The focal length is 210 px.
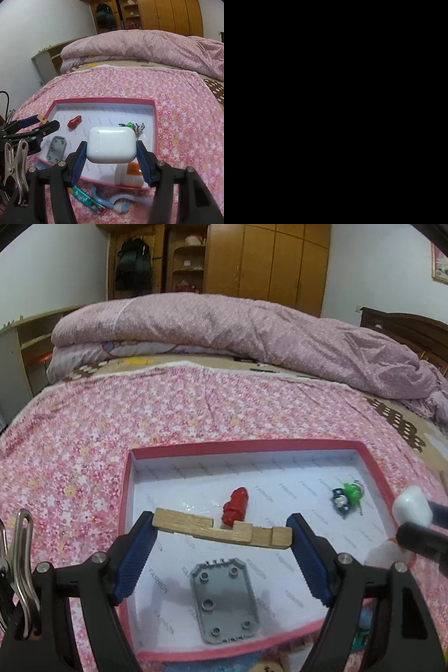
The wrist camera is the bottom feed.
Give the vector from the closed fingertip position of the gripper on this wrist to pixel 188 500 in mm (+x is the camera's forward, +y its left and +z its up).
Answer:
(60, 30, -6)

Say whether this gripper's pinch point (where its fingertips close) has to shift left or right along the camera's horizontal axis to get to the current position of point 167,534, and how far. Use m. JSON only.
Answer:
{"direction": "left", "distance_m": 0.045}

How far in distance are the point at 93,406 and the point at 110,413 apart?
0.056 m

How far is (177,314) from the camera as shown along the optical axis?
21.85 inches

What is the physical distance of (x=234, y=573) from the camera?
0.144 meters

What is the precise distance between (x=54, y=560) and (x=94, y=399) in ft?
0.969

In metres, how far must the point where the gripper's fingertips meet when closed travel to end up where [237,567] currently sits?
0.057

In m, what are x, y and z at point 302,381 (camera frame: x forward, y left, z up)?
(0.492, -0.197, 0.170)

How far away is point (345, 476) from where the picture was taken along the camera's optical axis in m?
0.233

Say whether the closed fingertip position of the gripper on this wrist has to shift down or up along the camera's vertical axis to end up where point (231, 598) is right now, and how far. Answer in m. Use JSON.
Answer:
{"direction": "down", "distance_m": 0.072}

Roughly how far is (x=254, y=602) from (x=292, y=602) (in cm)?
3.4

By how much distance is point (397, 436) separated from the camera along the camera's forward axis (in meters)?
0.362

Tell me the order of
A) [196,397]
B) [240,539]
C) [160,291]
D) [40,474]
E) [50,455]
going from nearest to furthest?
1. [240,539]
2. [40,474]
3. [50,455]
4. [196,397]
5. [160,291]

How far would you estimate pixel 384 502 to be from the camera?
0.197m

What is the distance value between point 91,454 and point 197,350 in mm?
510

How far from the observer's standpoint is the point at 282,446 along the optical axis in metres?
0.224

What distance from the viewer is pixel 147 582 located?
0.134 meters

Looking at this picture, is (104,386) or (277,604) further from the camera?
(104,386)

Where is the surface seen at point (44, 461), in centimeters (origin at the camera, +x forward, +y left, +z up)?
(19.7, 23.0, -1.3)

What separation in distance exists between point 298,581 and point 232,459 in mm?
137

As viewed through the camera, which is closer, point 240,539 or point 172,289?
point 240,539

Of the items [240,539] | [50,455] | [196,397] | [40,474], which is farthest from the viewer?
[196,397]

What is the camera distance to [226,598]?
13.1 centimetres

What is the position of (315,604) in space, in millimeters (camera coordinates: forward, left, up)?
(133, -81, -134)

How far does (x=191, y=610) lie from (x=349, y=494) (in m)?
0.193

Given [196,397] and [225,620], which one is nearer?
[225,620]

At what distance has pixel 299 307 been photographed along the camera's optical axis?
2.324 m
